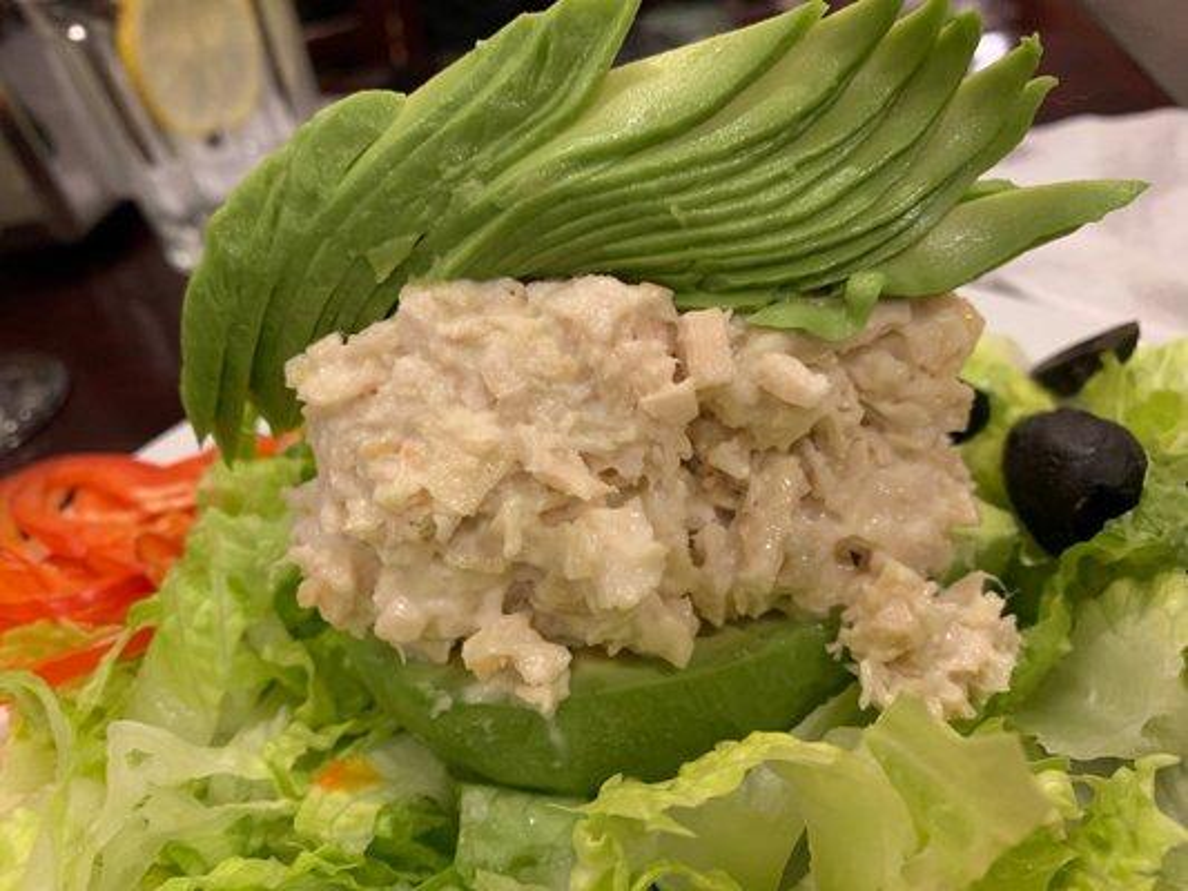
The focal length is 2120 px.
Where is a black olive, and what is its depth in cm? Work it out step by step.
Pixel: (1070, 475)
Endpoints: (1010, 495), (1142, 448)
Span in the image = sqrt((1142 - 1010)^2 + (495 - 448)^2) = 140 px
True span: about 2.2 cm
Distance from the camera = focal length * true span / span in the image = 2120 * 2.2 / 140 = 33.3 cm
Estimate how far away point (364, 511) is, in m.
0.287
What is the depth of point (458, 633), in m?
0.292
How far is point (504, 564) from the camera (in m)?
0.284
